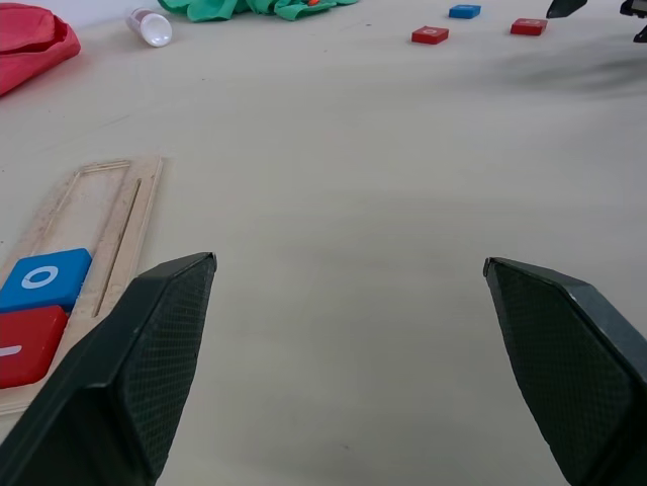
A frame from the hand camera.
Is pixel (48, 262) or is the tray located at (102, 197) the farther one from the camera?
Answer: tray located at (102, 197)
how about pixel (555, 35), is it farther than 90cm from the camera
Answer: No
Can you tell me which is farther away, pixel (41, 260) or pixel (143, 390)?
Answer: pixel (41, 260)
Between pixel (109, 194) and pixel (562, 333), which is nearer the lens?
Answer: pixel (562, 333)
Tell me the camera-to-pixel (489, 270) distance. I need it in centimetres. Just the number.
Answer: 10.1
